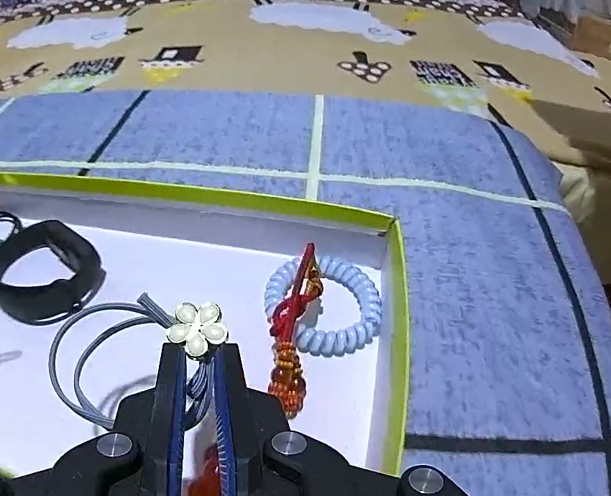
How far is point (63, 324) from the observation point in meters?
0.181

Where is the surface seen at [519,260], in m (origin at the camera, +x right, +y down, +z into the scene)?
(0.126, 0.007, 0.236)

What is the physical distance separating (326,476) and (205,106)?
325 mm

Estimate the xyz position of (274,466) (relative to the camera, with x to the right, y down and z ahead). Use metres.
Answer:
(-0.004, 0.041, 0.076)

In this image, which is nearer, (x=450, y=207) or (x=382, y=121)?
(x=450, y=207)

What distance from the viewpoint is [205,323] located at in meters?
0.123

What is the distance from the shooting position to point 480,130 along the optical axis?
344 millimetres

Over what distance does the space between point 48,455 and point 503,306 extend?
21.9cm

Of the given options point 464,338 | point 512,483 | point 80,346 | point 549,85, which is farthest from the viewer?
point 549,85

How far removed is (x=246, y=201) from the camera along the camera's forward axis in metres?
0.213

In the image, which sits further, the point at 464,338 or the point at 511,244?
the point at 511,244

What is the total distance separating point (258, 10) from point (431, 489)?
98.4 centimetres

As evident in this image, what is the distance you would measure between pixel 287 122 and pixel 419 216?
13.2 cm

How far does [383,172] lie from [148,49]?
1.851 ft

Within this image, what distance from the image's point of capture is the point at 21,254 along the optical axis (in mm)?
207

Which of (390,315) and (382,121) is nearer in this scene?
(390,315)

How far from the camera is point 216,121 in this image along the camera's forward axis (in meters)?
0.327

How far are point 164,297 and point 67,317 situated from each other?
0.048 m

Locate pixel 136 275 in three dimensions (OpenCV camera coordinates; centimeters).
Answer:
(-8.3, 1.4, 20.8)

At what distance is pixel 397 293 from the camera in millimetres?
182

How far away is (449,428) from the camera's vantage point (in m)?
0.163

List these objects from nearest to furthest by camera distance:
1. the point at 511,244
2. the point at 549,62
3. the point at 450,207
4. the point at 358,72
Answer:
the point at 511,244 → the point at 450,207 → the point at 358,72 → the point at 549,62

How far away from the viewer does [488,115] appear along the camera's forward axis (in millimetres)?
533
